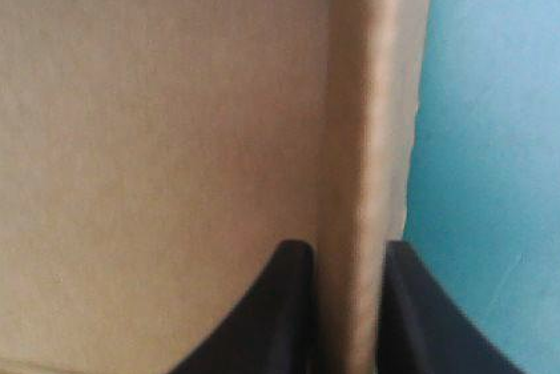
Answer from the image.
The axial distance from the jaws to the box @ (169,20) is 86 millimetres.
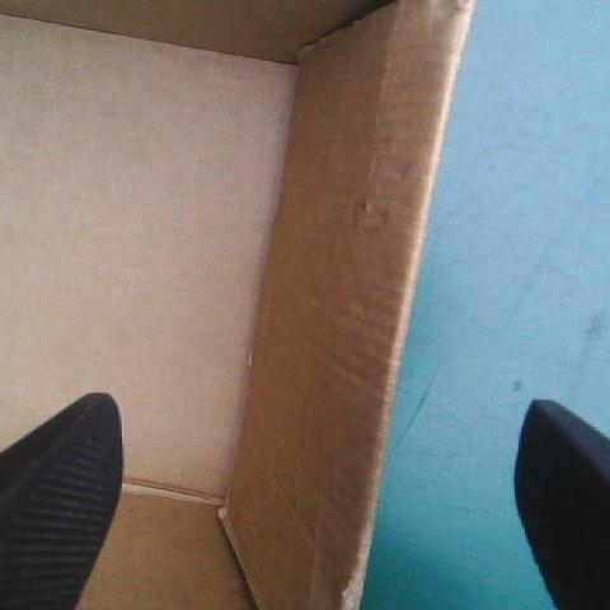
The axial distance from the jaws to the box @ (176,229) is 129 millimetres.
